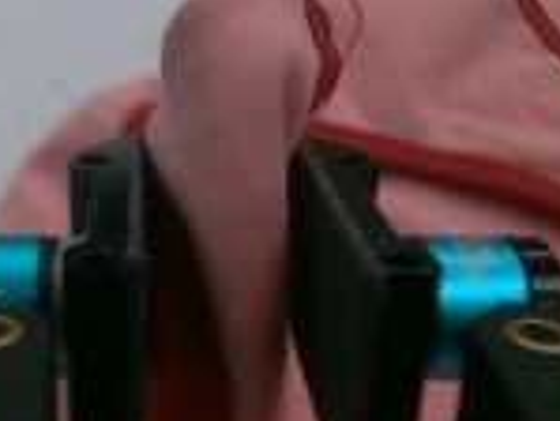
**Question:** Depth reading at the spot at (x=133, y=50)? [metres]
**Answer:** 0.242 m

**Question:** camera to the spot at (x=505, y=193) distance pls
[metres]
**Answer:** 0.224 m

**Question:** So how far away from us is the spot at (x=558, y=249) in this picture? [metres]
**Answer:** 0.220 m

**Question:** Which of the spot at (x=497, y=223) and the spot at (x=291, y=155) is at the front, depth-wise?
**Answer:** The spot at (x=291, y=155)

**Question:** What depth does the camera see the spot at (x=246, y=374) at? [metres]
**Answer:** 0.096 m

**Question:** What distance is the spot at (x=370, y=95) from the camera at? [metres]
**Answer:** 0.243 m

**Question:** If you stretched a string from the spot at (x=246, y=374) straight to the spot at (x=497, y=223), how long would it be? [metres]
**Answer:** 0.139 m

